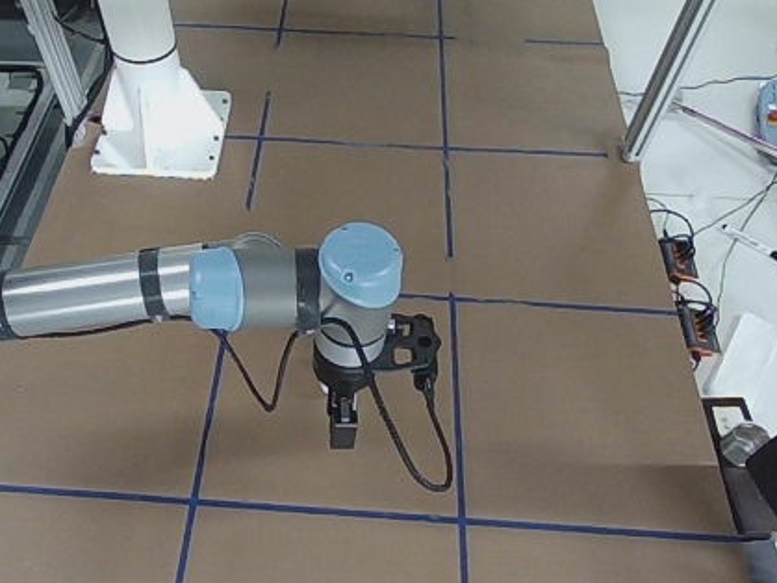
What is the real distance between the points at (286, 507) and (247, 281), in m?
0.519
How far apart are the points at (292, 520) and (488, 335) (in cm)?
46.5
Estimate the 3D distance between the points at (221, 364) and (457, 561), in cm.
48.2
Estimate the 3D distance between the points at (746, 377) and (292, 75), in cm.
114.7
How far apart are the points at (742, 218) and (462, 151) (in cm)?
63.3
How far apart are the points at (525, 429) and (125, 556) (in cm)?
63.7
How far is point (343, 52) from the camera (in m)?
1.665
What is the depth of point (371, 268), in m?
0.600
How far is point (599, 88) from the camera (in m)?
1.585
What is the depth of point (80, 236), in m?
1.318
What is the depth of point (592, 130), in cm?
150.5
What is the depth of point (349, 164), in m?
1.443
